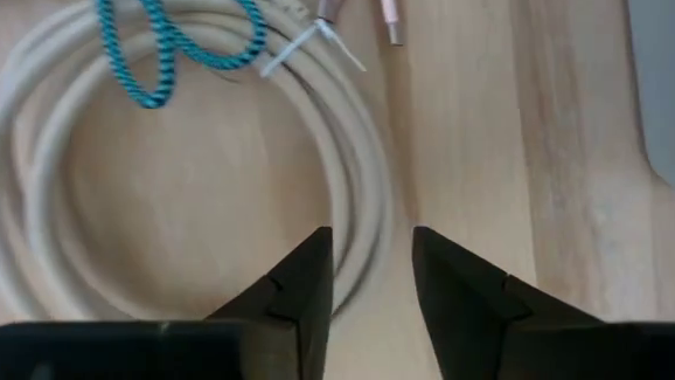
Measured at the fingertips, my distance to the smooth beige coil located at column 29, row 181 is 11 centimeters.
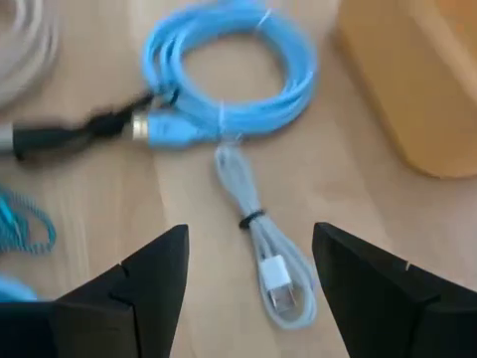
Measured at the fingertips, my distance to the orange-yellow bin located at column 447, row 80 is 16 centimeters.
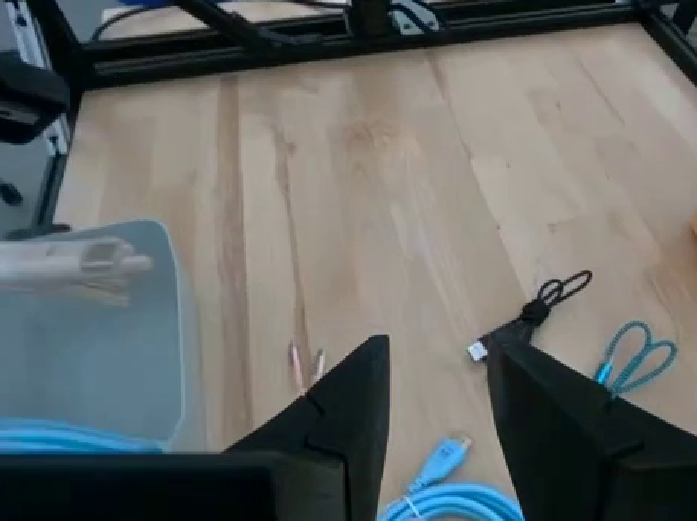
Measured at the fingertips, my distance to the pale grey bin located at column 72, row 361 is 39 centimeters.
